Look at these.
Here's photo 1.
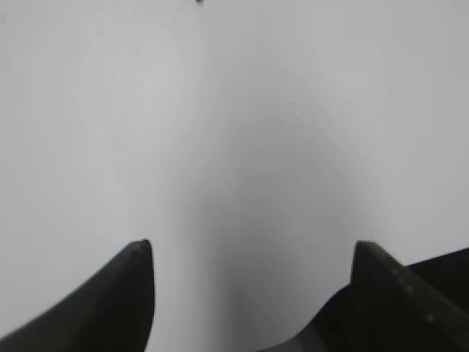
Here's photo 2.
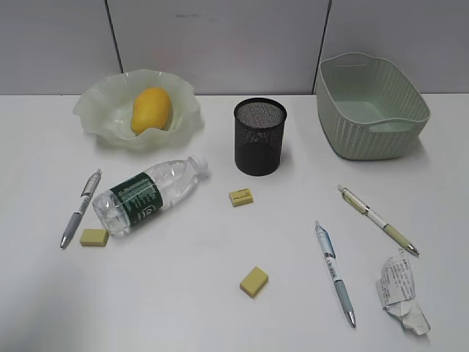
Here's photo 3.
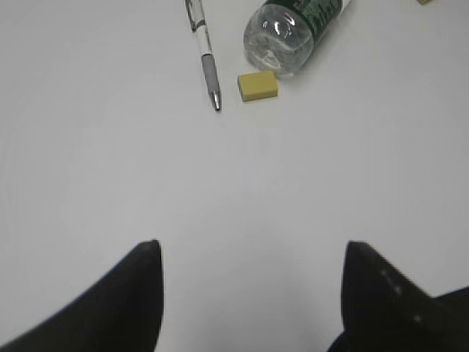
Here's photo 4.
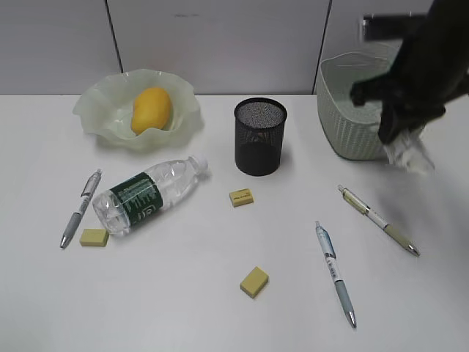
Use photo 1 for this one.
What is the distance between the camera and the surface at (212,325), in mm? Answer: around 272 mm
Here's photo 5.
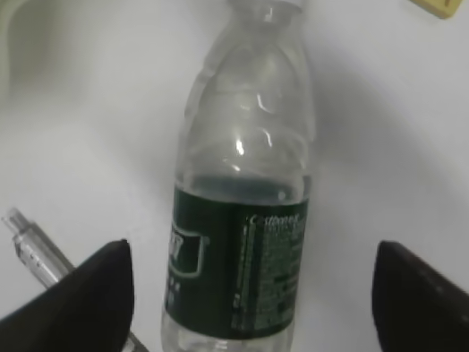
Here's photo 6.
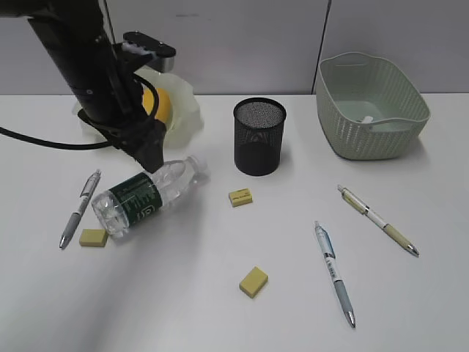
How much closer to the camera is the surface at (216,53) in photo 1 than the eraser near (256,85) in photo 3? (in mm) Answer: 116 mm
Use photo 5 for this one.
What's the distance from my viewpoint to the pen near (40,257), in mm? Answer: around 223 mm
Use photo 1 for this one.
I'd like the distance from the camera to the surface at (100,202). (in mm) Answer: around 263 mm
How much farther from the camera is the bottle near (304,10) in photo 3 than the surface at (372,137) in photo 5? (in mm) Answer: 135 mm
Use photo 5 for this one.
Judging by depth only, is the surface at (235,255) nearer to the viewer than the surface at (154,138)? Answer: yes
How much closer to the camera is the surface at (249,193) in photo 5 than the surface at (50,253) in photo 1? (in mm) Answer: 97 mm
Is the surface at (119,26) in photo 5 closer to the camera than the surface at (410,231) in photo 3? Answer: yes
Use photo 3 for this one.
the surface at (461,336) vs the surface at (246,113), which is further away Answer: the surface at (246,113)
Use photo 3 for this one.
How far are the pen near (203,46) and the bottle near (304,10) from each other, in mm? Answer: around 94 mm
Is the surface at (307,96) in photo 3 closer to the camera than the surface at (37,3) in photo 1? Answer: no
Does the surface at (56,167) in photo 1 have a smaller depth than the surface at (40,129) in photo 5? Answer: no
